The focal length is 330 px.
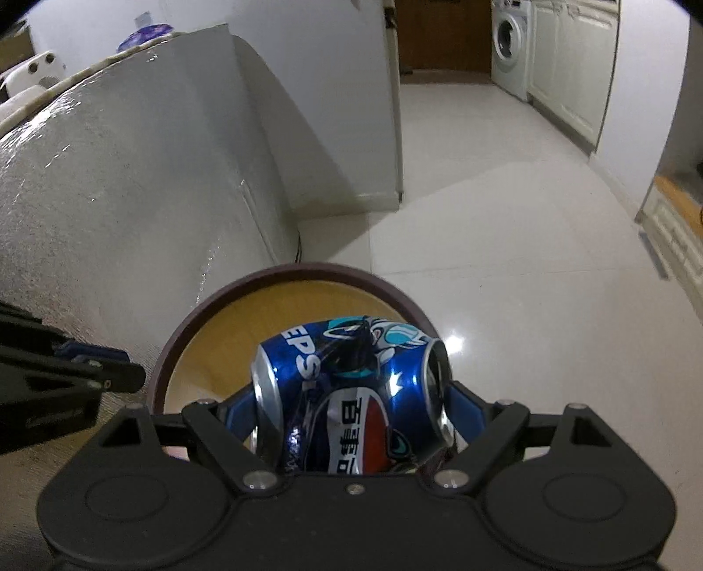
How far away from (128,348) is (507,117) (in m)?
2.12

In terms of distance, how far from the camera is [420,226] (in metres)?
1.07

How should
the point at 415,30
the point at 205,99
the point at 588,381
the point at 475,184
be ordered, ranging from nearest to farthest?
the point at 205,99 → the point at 588,381 → the point at 475,184 → the point at 415,30

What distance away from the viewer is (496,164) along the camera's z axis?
127.8 centimetres

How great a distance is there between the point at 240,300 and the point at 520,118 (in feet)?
6.81

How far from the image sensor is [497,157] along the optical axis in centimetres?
132.2

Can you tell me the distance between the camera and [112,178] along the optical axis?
288 mm

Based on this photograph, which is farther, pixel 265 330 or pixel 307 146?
pixel 307 146

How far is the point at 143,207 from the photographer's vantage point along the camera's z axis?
35.2 centimetres

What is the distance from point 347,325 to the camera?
5.22 inches

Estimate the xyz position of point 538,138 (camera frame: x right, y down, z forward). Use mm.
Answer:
(991, -922, 1438)

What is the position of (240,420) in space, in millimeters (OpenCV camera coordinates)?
(-40, 39, 101)

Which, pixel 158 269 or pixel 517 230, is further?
pixel 517 230

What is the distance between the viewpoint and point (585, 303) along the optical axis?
813 mm

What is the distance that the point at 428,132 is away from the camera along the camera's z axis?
4.956ft

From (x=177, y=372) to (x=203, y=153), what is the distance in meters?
0.43

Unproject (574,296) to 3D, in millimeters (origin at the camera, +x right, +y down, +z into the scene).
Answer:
(649, -26, 834)

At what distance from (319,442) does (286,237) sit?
0.90 m

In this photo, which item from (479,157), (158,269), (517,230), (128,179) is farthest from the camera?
(479,157)

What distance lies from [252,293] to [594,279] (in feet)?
3.38

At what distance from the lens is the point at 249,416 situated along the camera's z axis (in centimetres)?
10.7

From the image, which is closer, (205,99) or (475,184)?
(205,99)

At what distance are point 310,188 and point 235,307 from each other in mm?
851
